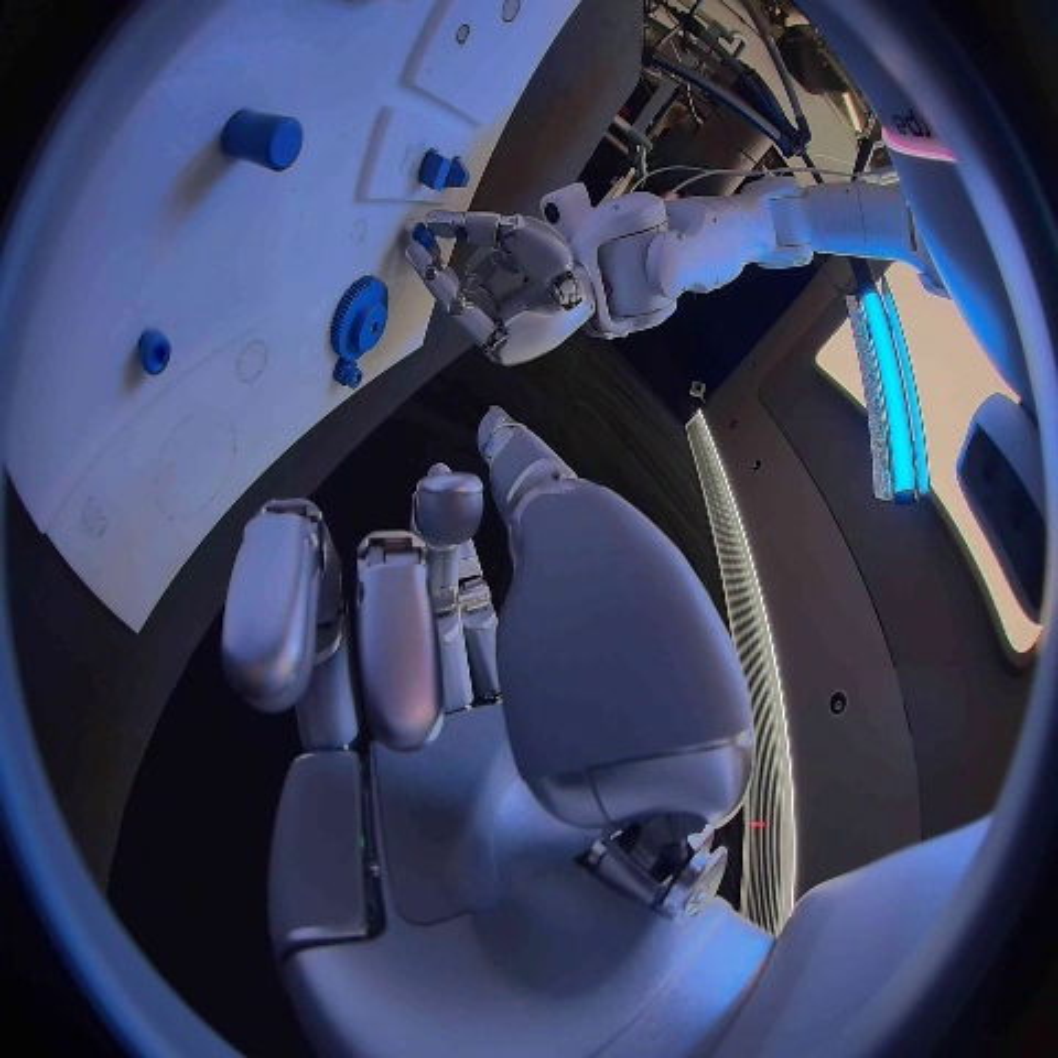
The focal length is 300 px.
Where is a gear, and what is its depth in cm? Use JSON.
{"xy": [358, 320], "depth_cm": 19.1}
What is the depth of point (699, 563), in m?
1.669
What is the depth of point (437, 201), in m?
0.197
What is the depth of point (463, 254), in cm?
31.4
